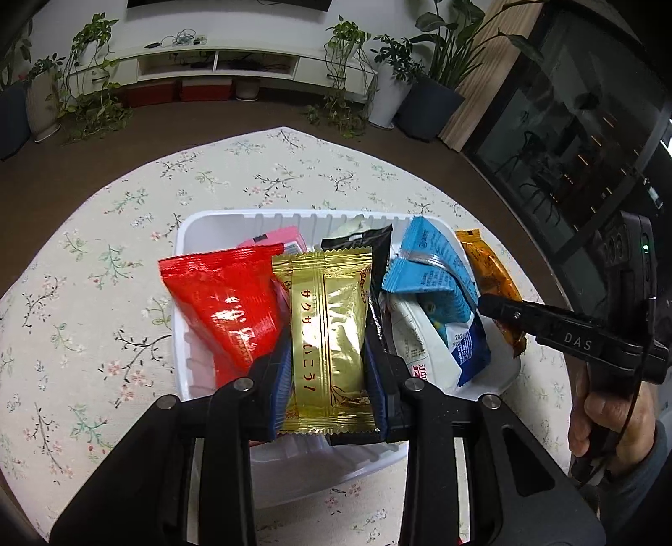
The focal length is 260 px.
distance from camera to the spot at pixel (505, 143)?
Roughly 78.3 inches from the viewpoint.

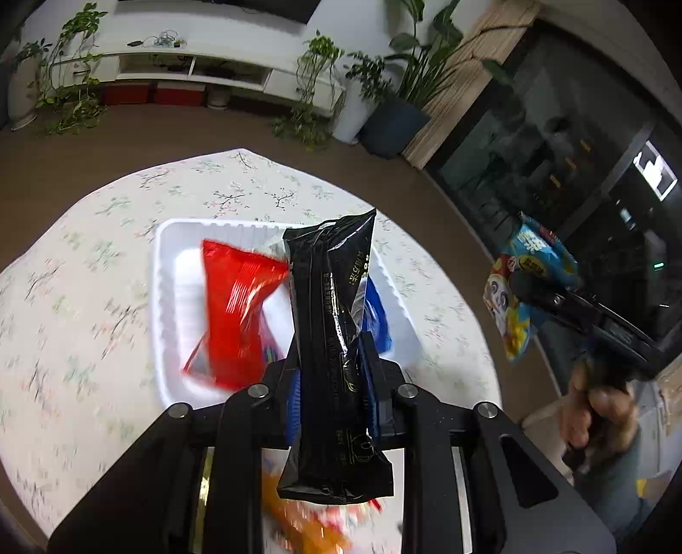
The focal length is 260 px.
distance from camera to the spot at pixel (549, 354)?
Roughly 65.9 inches from the viewpoint.

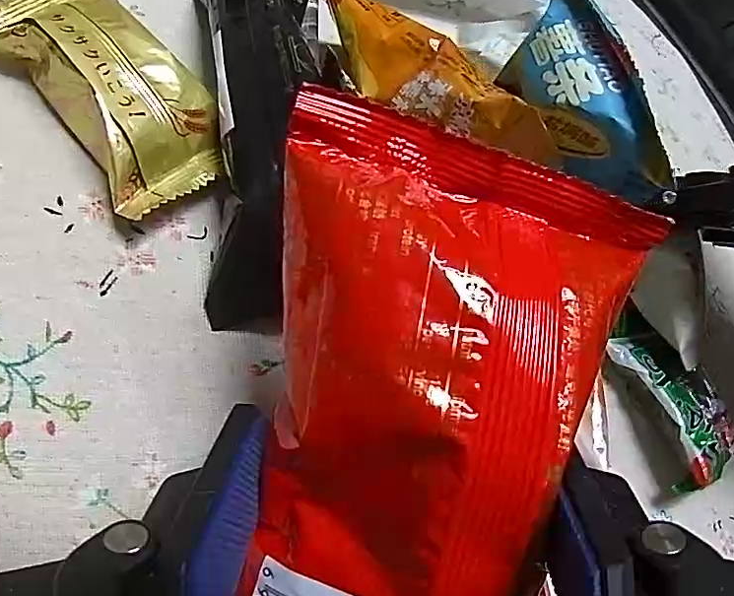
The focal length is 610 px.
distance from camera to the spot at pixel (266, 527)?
Roughly 3.9 inches from the viewpoint.

